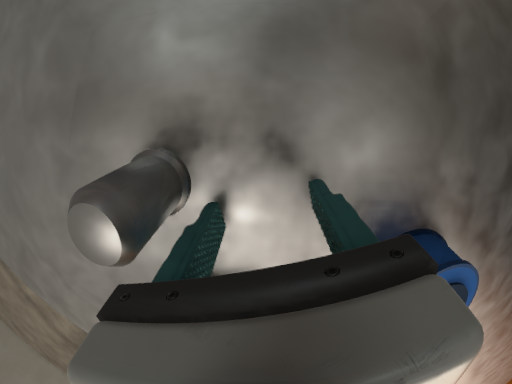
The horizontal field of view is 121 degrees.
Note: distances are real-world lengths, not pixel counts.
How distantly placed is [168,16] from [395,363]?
0.703 ft

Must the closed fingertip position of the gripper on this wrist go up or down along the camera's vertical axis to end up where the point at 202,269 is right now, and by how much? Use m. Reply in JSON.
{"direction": "down", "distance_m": 0.032}

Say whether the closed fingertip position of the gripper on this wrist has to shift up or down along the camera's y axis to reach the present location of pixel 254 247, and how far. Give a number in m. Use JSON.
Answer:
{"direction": "down", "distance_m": 0.036}

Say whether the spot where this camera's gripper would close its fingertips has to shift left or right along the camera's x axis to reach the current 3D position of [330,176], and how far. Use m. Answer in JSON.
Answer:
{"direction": "right", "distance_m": 0.049}

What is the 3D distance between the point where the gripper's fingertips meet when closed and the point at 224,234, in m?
0.043

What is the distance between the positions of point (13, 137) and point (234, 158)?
10.42 inches

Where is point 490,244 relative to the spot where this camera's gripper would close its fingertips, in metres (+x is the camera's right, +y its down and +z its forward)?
(0.283, 0.055, 0.008)

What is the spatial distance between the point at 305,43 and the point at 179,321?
17.3 cm

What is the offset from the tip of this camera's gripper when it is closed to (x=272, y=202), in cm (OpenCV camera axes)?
(0.5, -0.2, -0.1)

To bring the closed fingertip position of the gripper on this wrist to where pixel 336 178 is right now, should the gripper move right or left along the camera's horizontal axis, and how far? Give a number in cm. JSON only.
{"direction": "right", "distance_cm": 5.3}

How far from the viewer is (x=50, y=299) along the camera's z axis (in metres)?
0.258

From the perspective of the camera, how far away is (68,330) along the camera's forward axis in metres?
1.480

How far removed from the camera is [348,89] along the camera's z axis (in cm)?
15.3

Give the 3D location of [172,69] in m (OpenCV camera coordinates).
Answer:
(-0.061, -0.089, 0.153)

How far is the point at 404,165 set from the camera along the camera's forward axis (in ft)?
0.556

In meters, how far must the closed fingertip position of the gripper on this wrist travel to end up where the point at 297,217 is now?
0.027

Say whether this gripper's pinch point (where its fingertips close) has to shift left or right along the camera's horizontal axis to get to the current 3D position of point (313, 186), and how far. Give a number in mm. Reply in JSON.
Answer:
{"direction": "right", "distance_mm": 32}

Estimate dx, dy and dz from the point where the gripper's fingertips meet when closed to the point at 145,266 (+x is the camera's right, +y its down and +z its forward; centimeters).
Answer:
(-11.6, 6.3, 2.8)

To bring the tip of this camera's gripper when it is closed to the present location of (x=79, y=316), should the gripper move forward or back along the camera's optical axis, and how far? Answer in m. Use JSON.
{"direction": "forward", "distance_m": 0.076}

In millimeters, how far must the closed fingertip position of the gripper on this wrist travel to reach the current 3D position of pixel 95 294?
245
